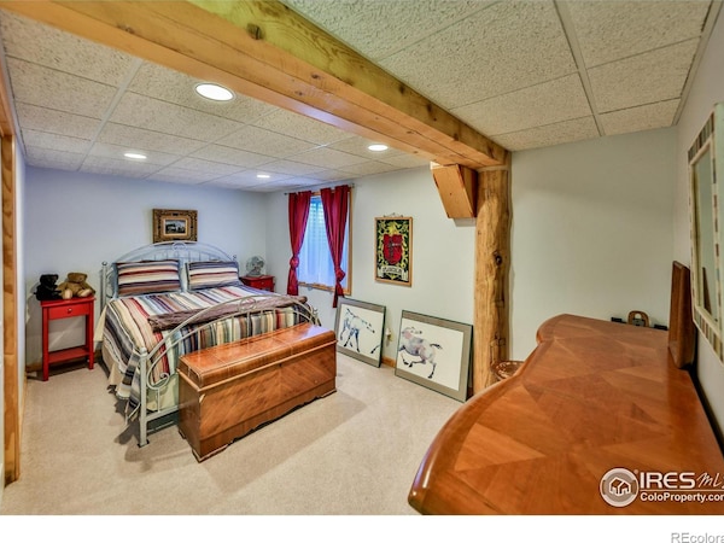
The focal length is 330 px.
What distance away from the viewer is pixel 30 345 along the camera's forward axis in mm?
3483

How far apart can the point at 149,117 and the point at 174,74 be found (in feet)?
2.21

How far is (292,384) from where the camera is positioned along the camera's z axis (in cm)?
267

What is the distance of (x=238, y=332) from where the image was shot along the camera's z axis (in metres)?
2.74

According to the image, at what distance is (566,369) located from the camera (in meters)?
1.27

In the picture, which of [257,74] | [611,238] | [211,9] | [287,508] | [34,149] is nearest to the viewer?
[211,9]

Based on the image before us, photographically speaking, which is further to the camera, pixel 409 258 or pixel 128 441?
pixel 409 258

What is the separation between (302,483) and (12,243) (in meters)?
2.13

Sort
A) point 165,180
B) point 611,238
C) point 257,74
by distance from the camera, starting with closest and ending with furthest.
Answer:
point 257,74, point 611,238, point 165,180

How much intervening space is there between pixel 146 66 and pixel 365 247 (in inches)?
109

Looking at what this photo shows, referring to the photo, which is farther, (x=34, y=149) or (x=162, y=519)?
(x=34, y=149)

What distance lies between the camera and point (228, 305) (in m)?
2.93

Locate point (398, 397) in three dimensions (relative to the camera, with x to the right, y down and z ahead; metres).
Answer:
(0.34, 1.15, 3.00)

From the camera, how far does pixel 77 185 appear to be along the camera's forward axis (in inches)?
146

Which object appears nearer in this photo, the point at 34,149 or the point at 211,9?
the point at 211,9

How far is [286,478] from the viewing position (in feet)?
6.55

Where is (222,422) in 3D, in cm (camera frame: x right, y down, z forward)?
(-94, 102, 222)

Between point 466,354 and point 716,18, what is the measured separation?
251 cm

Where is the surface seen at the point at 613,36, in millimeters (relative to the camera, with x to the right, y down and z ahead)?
(876, -817, 1143)

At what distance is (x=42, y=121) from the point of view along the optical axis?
204cm

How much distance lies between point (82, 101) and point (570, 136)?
2.95 meters

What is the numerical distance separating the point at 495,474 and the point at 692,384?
3.15ft

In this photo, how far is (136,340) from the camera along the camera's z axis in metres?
2.40
